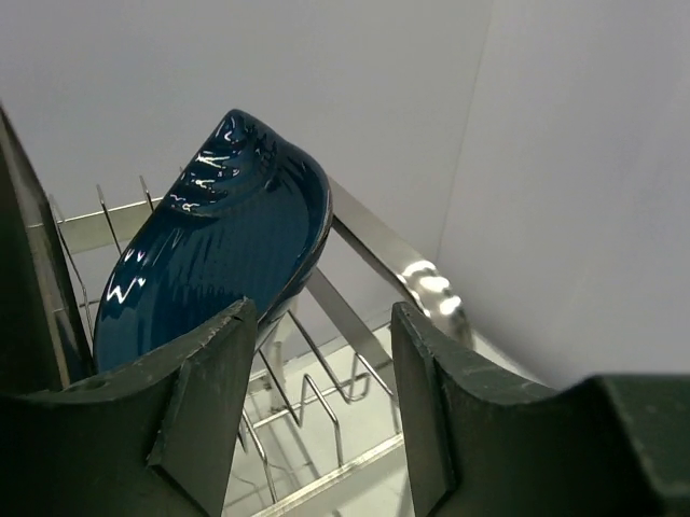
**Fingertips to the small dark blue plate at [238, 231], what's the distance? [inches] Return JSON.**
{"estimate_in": 5.0}

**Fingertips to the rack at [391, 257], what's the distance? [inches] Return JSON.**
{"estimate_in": 2.3}

